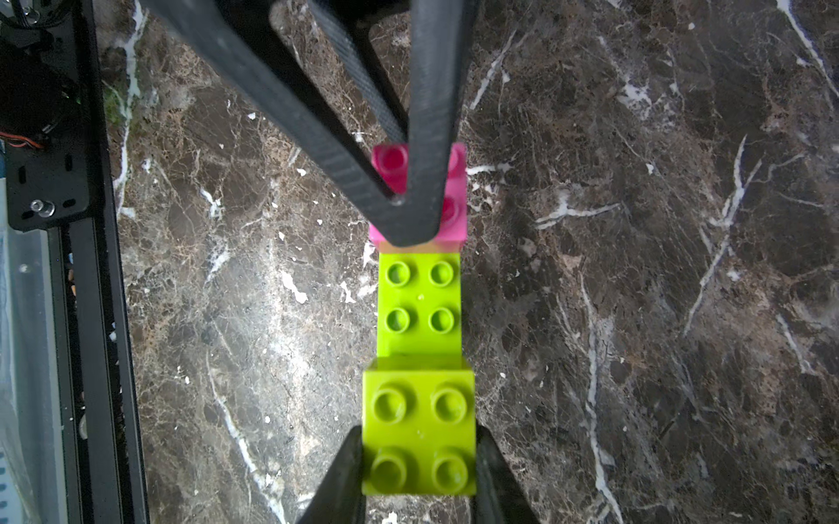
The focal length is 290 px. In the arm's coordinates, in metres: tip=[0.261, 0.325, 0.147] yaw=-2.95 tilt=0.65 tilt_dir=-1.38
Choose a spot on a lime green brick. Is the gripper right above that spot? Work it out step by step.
Lime green brick: pixel (417, 415)
Spot straight below the gripper: (417, 437)
Offset right in the picture ~ 0.000 m
Offset up in the picture ~ 0.010 m
Picture right, in the arm's axes = (cos(yaw), sin(yaw)) = (cos(-2.95), sin(-2.95)) = (-0.982, -0.190)
Picture up, in the arm's axes = (-sin(yaw), cos(yaw)) = (0.190, -0.982)
Move = offset right * picture right + offset up * picture up = 0.000 * (-0.982, -0.190) + 0.010 * (0.190, -0.982) = (0.002, -0.010) m
New position = tip + move = (0.261, 0.325) + (0.002, -0.010) = (0.263, 0.315) m
Length of the move = sqrt(0.002**2 + (-0.010)**2) = 0.010 m
Lined up (within 0.02 m)? 0.010 < 0.02, so yes
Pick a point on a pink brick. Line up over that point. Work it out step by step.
Pink brick: pixel (389, 155)
Spot straight below the gripper: (417, 437)
Offset right in the picture ~ -0.009 m
Offset up in the picture ~ 0.083 m
Picture right, in the arm's axes = (cos(yaw), sin(yaw)) = (cos(-2.95), sin(-2.95)) = (-0.982, -0.190)
Picture up, in the arm's axes = (-sin(yaw), cos(yaw)) = (0.190, -0.982)
Move = offset right * picture right + offset up * picture up = -0.009 * (-0.982, -0.190) + 0.083 * (0.190, -0.982) = (0.025, -0.080) m
New position = tip + move = (0.261, 0.325) + (0.025, -0.080) = (0.286, 0.245) m
Length of the move = sqrt(0.025**2 + (-0.080)**2) = 0.084 m
Lined up already (within 0.02 m)? 0.084 >= 0.02, so no
